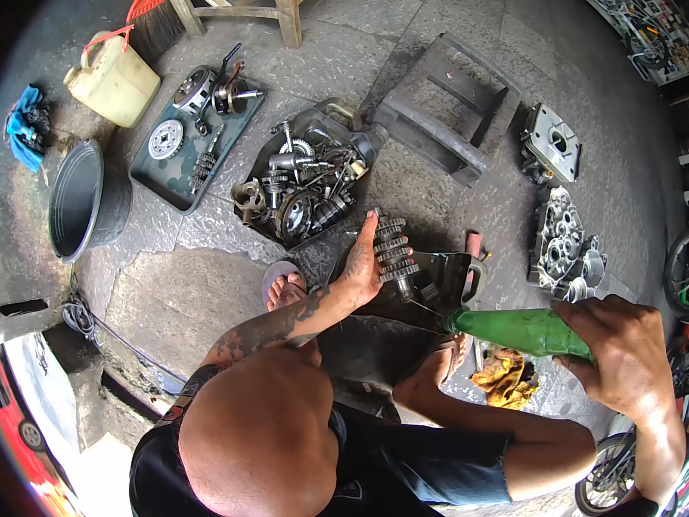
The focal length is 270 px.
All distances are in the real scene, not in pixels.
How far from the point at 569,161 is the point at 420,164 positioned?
42.0cm

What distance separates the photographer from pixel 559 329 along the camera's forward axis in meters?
0.17

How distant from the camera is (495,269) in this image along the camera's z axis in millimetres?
588

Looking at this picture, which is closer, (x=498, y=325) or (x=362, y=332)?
(x=498, y=325)

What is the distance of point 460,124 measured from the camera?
576 mm

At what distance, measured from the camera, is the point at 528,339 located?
0.20m

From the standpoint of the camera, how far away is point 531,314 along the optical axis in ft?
0.68

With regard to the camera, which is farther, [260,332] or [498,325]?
[260,332]

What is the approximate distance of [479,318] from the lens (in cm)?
27.7

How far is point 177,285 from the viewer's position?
561 mm

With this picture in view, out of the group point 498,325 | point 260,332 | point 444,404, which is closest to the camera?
point 498,325

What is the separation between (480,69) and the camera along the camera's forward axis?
1.868 feet

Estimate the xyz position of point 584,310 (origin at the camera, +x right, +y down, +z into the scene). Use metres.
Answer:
(0.199, 0.045, 0.151)

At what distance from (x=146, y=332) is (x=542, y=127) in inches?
46.20

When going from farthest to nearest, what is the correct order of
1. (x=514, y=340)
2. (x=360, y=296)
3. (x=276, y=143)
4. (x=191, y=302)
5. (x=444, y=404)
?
(x=191, y=302)
(x=276, y=143)
(x=444, y=404)
(x=360, y=296)
(x=514, y=340)

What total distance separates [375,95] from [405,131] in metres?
0.14

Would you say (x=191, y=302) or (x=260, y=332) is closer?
(x=260, y=332)

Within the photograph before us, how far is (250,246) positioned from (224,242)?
64 millimetres

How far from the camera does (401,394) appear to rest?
526mm

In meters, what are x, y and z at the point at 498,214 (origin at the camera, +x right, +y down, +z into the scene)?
(0.389, -0.113, 0.588)

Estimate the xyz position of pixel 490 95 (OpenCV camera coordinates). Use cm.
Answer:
(39.0, -45.5, 54.8)

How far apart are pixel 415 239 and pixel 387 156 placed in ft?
0.65

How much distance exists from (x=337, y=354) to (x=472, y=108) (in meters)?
0.71
